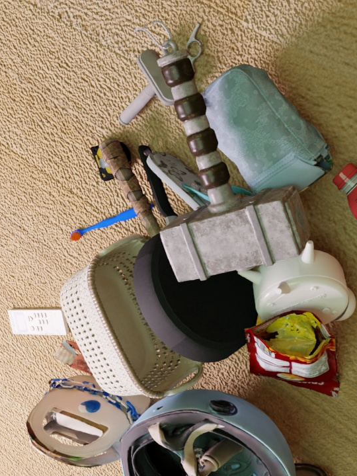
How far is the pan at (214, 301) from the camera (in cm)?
88.9
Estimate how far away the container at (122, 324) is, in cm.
96.0
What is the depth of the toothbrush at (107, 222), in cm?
102.4
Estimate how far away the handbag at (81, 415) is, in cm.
104.2
